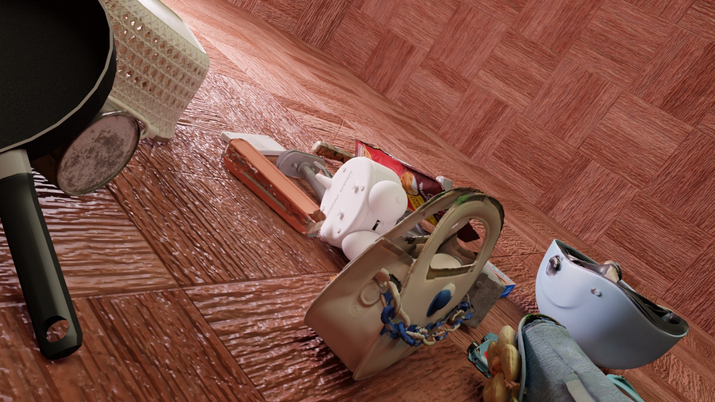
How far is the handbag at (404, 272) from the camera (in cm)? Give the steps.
Opposite edges: (332, 350), (504, 209)
Physical size across the view ~ 21.3 cm
Size in the image = sqrt((504 - 332)**2 + (350 - 209)**2) = 222 px
Focal length ~ 510 px
Distance from the camera = focal length * physical size / size in the image = 510 * 21.3 / 222 = 48.9 cm
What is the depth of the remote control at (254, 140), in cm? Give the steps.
Opposite edges: (223, 131), (283, 151)
Physical size across the view ~ 10.6 cm
Size in the image = sqrt((283 - 223)**2 + (151 - 131)**2) = 63 px
Distance from the camera = focal length * physical size / size in the image = 510 * 10.6 / 63 = 85.8 cm
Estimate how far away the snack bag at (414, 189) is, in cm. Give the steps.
Opposite edges: (355, 140), (479, 238)
Physical size across the view ~ 22.9 cm
Size in the image = sqrt((479 - 355)**2 + (238 - 140)**2) = 158 px
Distance from the camera = focal length * physical size / size in the image = 510 * 22.9 / 158 = 73.9 cm
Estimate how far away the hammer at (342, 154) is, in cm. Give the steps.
Opposite edges: (312, 146), (452, 187)
Physical size across the view ~ 31.3 cm
Size in the image = sqrt((452 - 312)**2 + (187 - 146)**2) = 146 px
Distance from the camera = focal length * physical size / size in the image = 510 * 31.3 / 146 = 109.3 cm
